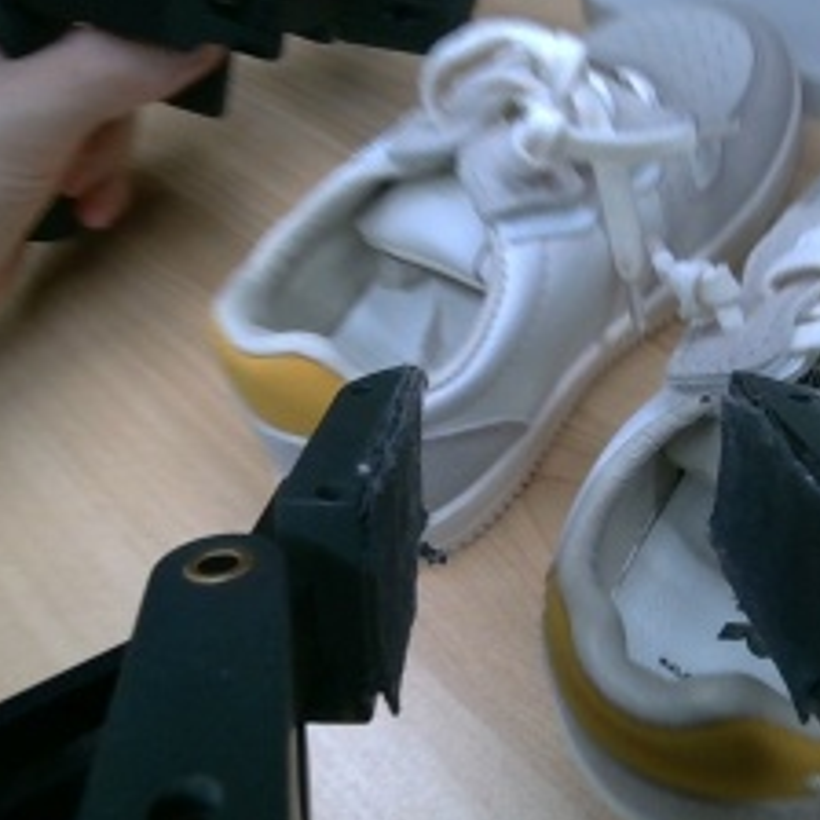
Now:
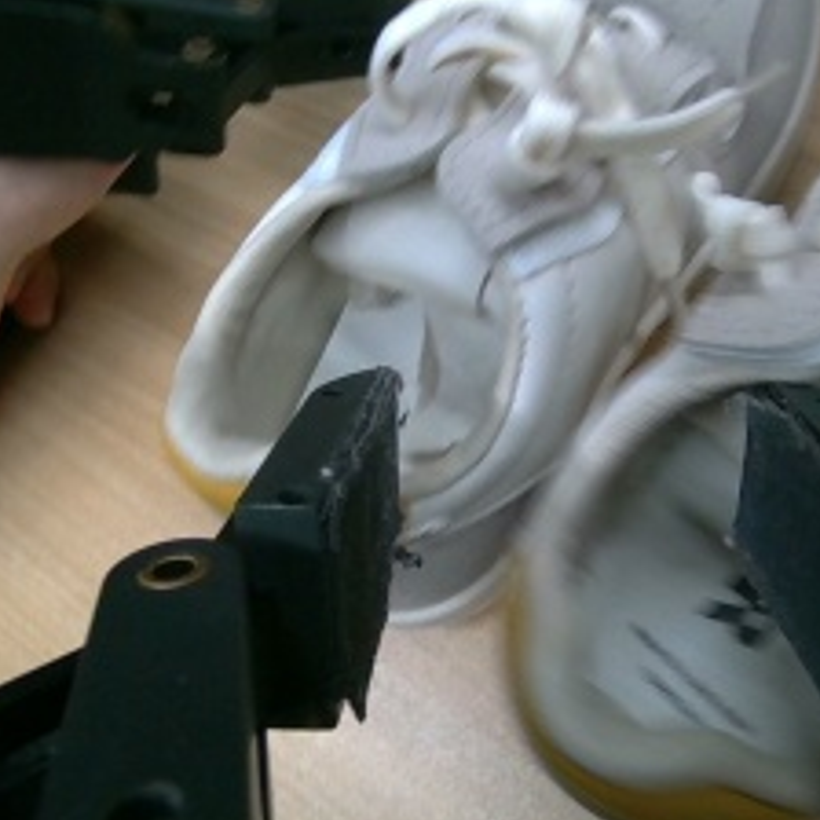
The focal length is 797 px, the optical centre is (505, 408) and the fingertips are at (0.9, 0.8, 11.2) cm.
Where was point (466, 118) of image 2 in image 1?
[488, 127]
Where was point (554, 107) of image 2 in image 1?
[548, 113]
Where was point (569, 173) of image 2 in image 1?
[556, 170]
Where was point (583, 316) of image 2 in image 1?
[554, 286]
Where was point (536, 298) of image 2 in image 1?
[517, 260]
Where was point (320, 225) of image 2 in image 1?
[366, 205]
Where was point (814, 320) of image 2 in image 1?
[766, 346]
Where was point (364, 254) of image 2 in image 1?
[396, 231]
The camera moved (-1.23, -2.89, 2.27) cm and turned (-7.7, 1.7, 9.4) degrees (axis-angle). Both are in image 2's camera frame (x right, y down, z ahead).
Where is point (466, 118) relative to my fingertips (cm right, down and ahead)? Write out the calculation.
Same point in image 1: (488, 127)
Lens distortion: small
With the camera's turn undone = (488, 127) rotated by (7.7, -1.7, -9.4) degrees = (405, 9)
Shift in y = 9 - 118 = -109 px
Pixels from centre = 9 - 408 = -399 px
Depth = (focal length · move down - pixels from centre · move ahead) / shift = (797 · (-2.89) - (-399) · 2.27) / (-109) = (-2303.33 - (-905.73)) / (-109) = -1397.6 / (-109) = 12.8 cm
Right of the camera = (x - centre x) · depth / focal length = (466 - 505) · 12.8 / 797 = -0.6 cm
Down from the camera = (y - centre y) · depth / focal length = (118 - 408) · 12.8 / 797 = -4.7 cm
From the fingertips = (right, down, depth) - fingertips = (-0.6, -4.7, 12.8) - (0.9, 0.8, 11.2) = (-1.5, -5.5, 1.6) cm
Between the fingers? no
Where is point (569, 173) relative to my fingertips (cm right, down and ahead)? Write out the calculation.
Same point in image 1: (556, 170)
Lens distortion: small
With the camera's turn undone = (556, 170) rotated by (7.7, -1.7, -9.4) degrees = (484, 45)
Shift in y = 45 - 173 = -128 px
Pixels from centre = 45 - 408 = -363 px
Depth = (focal length · move down - pixels from centre · move ahead) / shift = (797 · (-2.89) - (-363) · 2.27) / (-128) = (-2303.33 - (-824.01)) / (-128) = -1479.32 / (-128) = 11.6 cm
Right of the camera = (x - centre x) · depth / focal length = (569 - 505) · 11.6 / 797 = 0.9 cm
Down from the camera = (y - centre y) · depth / focal length = (173 - 408) · 11.6 / 797 = -3.4 cm
From the fingertips = (right, down, depth) - fingertips = (0.9, -3.4, 11.6) - (0.9, 0.8, 11.2) = (0.0, -4.2, 0.4) cm
Between the fingers? no
